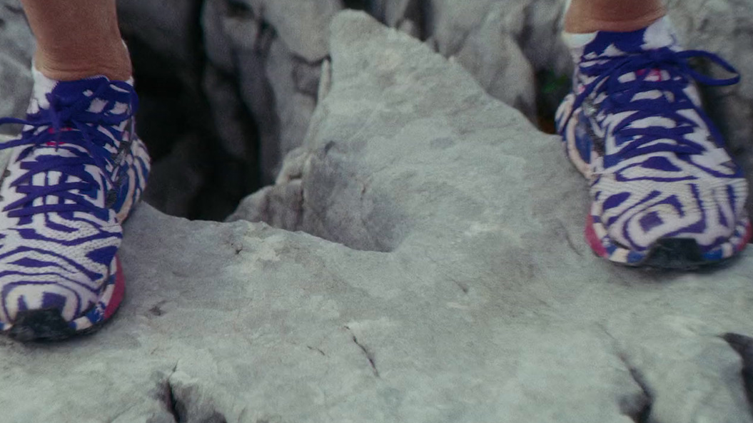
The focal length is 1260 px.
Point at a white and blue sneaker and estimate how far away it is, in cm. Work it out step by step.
Location: (59, 212)
Edge pixels: (20, 337), (100, 78)
Size in pixels = √((100 - 20)² + (337 - 78)²) = 271 px
Physical size ≈ 18.1 cm
Depth = focal length · physical size / size in pixels = 1260 · 18.1 / 271 = 84.2 cm
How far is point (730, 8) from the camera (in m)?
0.958
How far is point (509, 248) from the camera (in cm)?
86.2
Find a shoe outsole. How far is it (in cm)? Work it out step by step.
Location: (669, 250)
Edge pixels: (589, 245), (742, 251)
Size in pixels = √((742 - 589)² + (251 - 245)²) = 153 px
Physical size ≈ 9.9 cm
Depth = focal length · physical size / size in pixels = 1260 · 9.9 / 153 = 81.5 cm
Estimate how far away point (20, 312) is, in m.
0.783
